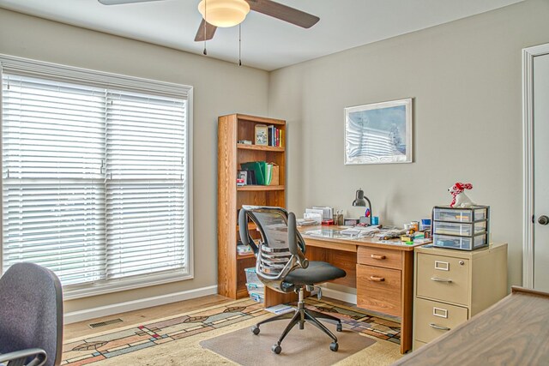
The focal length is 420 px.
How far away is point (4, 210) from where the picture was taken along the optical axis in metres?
3.20

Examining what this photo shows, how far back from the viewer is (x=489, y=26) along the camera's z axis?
321 centimetres

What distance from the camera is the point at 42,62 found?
3.34 m

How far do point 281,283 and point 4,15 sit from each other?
9.41 ft

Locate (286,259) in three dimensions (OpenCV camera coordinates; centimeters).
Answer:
(8, 55, 303)

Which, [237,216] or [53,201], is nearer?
[53,201]

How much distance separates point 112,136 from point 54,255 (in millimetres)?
1101

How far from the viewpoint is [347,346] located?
3.02m

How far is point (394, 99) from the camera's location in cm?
381

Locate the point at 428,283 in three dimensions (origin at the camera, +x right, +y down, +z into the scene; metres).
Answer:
(1.02, 0.66, 2.80)

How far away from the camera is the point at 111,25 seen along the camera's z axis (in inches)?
138

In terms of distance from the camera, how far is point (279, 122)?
4660 mm

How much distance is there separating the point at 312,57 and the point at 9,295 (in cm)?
357

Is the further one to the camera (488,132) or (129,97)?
(129,97)

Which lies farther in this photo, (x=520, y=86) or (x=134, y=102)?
(x=134, y=102)

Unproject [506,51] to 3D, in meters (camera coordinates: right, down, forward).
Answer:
(1.71, -0.97, 3.13)

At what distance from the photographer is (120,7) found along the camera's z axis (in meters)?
3.15

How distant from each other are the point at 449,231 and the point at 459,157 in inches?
33.4

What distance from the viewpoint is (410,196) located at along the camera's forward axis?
145 inches

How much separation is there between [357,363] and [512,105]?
214cm

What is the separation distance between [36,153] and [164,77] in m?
1.35
